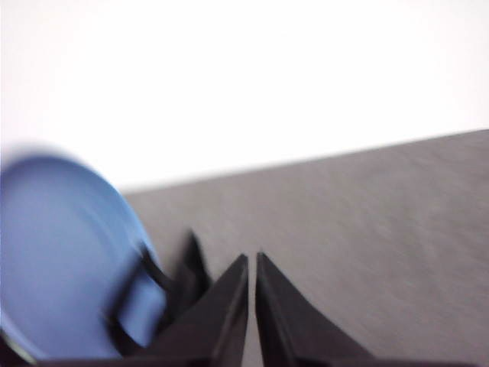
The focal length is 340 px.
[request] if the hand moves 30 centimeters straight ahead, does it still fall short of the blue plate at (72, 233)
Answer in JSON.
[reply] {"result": false}
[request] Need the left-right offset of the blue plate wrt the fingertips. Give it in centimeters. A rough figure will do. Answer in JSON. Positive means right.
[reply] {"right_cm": -17}
